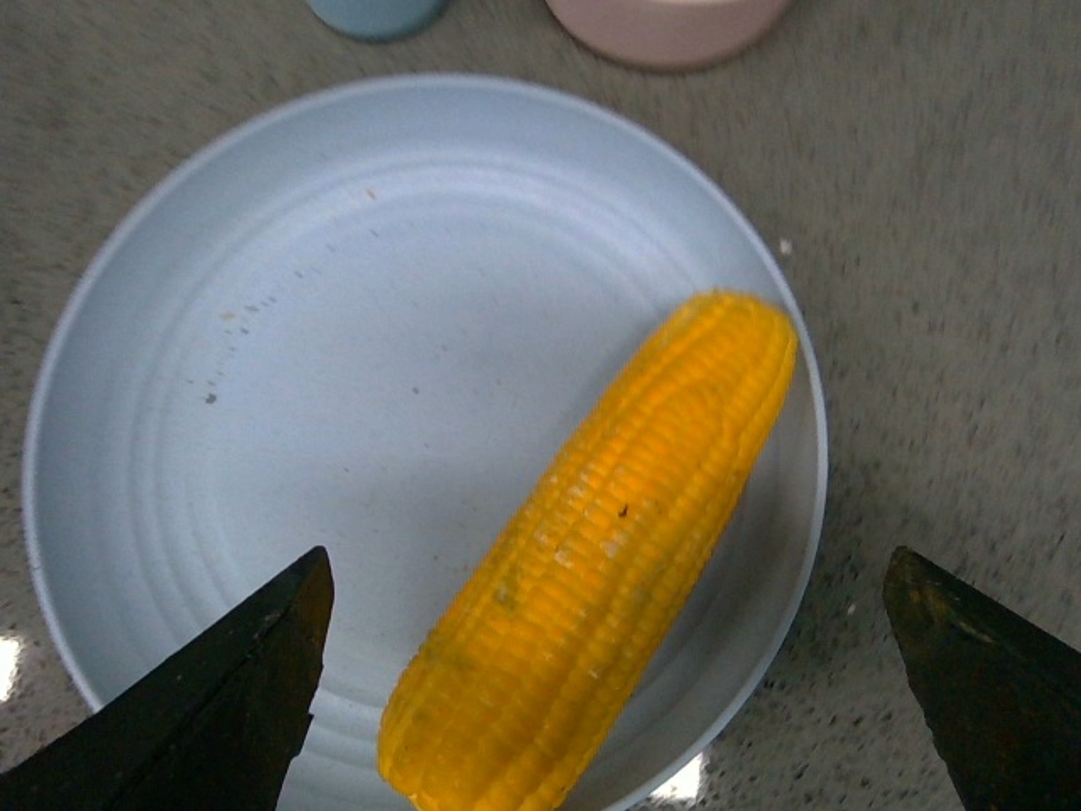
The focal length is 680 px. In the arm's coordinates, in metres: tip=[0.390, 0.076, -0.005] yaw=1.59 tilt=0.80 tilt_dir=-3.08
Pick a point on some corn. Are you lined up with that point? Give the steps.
Corn: at (509, 700)
Where the gripper would land if lowered vertically: (583, 578)
Gap right in the picture: about -0.017 m
Gap up in the picture: about -0.027 m
Picture right, in the arm's axes = (cos(yaw), sin(yaw)) = (cos(1.59), sin(1.59)) = (-0.019, 1.000)
Picture up, in the arm's axes = (-sin(yaw), cos(yaw)) = (-1.000, -0.019)
Move = gap right * picture right + gap up * picture up = -0.017 * (-0.019, 1.000) + (-0.027) * (-1.000, -0.019) = (0.027, -0.016) m
Goal = tip + move = (0.390, 0.076) + (0.027, -0.016) = (0.417, 0.060) m
Distance to move = sqrt(0.027^2 + (-0.016)^2) = 0.031 m
Lined up (within 0.02 m)? 0.031 >= 0.02, so no
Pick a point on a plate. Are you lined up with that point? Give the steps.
Plate: at (340, 342)
Where the gripper would land if lowered vertically: (583, 578)
Gap right in the picture: about -0.078 m
Gap up in the picture: about 0.076 m
Picture right, in the arm's axes = (cos(yaw), sin(yaw)) = (cos(1.59), sin(1.59)) = (-0.019, 1.000)
Picture up, in the arm's axes = (-sin(yaw), cos(yaw)) = (-1.000, -0.019)
Move = gap right * picture right + gap up * picture up = -0.078 * (-0.019, 1.000) + 0.076 * (-1.000, -0.019) = (-0.075, -0.079) m
Goal = tip + move = (0.390, 0.076) + (-0.075, -0.079) = (0.315, -0.003) m
Distance to move = sqrt((-0.075)^2 + (-0.079)^2) = 0.109 m
Lined up (within 0.02 m)? 0.109 >= 0.02, so no
